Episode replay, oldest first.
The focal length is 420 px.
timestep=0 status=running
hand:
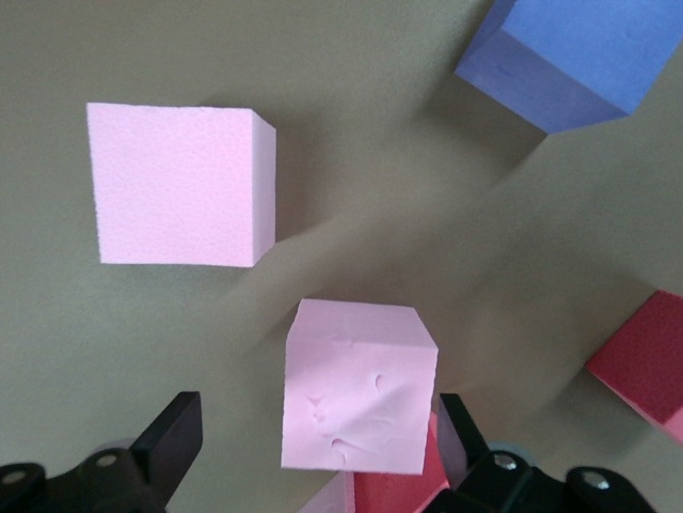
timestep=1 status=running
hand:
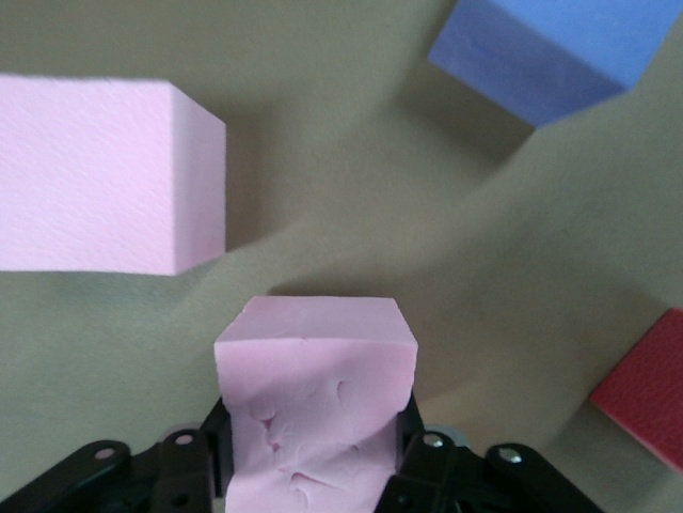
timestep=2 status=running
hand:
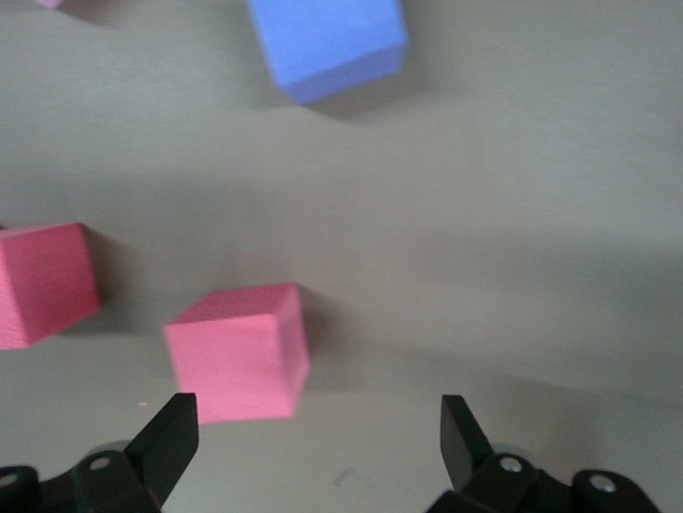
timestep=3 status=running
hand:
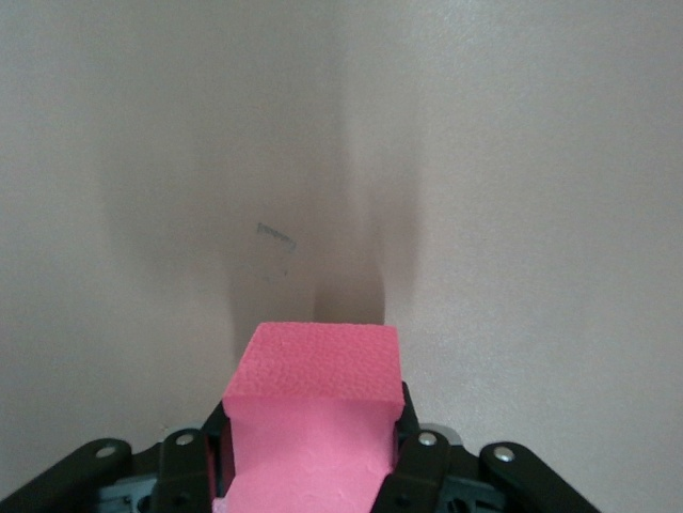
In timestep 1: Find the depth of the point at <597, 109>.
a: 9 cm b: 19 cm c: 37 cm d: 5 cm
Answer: b
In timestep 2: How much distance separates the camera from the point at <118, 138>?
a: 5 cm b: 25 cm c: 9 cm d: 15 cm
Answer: b
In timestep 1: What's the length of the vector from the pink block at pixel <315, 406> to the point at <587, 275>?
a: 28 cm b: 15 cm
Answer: b
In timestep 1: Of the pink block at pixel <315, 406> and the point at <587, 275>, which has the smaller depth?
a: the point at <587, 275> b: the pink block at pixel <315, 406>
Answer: b
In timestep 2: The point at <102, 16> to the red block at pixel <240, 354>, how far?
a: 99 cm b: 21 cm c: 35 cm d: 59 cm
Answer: b
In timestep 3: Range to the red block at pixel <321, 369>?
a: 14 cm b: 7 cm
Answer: a
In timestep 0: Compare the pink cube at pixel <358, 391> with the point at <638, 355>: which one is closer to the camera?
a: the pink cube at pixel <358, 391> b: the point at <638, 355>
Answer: a
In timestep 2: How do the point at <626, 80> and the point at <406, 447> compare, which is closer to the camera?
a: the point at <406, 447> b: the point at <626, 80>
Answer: b
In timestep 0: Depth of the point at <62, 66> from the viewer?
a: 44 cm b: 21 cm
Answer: b
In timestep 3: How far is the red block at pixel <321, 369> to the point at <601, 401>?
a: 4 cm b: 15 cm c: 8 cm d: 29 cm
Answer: b
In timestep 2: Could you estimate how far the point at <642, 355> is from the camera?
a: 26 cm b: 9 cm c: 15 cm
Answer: a
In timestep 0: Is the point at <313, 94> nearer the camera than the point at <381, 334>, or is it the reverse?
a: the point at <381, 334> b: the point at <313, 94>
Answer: a
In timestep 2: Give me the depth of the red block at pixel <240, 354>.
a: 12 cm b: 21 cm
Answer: b
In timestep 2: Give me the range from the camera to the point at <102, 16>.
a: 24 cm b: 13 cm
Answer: a
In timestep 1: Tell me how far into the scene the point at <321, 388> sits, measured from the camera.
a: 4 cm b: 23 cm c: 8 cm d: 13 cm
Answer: d
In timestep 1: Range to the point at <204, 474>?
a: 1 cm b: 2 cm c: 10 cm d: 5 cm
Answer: c
